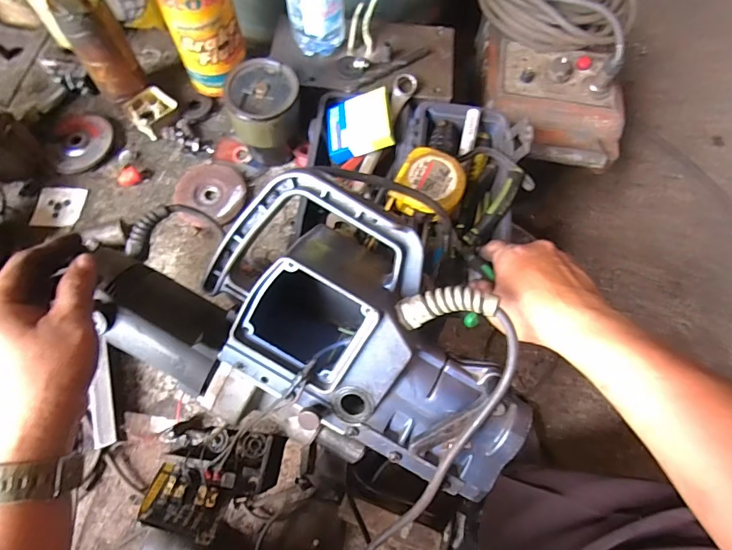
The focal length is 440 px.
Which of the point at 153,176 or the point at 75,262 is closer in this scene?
the point at 75,262

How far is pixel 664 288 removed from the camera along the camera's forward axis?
0.858 m

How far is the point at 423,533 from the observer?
65.6 centimetres

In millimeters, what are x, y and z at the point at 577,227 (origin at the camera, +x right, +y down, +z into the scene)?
(429, -96, 901)

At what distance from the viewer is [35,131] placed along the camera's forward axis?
600mm

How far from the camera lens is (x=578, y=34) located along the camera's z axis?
62.6cm

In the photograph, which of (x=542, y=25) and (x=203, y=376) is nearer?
(x=203, y=376)

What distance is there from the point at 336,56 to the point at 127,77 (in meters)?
0.276

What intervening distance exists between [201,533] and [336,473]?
0.295 metres

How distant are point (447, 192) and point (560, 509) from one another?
0.354m

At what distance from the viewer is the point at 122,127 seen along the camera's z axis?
61.3cm

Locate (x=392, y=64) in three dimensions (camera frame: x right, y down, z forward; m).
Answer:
(0.035, -0.270, 0.569)

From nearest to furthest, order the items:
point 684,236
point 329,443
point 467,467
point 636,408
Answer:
point 636,408 < point 467,467 < point 329,443 < point 684,236

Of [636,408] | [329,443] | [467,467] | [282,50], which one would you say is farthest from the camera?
[282,50]

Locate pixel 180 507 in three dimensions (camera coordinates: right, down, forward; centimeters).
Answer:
(-19.2, 24.1, 46.0)

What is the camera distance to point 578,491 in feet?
1.533

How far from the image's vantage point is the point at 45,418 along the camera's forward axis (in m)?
0.290

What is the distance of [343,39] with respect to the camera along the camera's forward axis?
0.571 meters

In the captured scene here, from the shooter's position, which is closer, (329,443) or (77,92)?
(329,443)

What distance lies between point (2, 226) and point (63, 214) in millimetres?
65

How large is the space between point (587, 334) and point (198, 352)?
1.080 ft

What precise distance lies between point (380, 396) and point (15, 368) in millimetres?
260

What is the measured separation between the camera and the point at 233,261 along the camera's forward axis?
15.68 inches
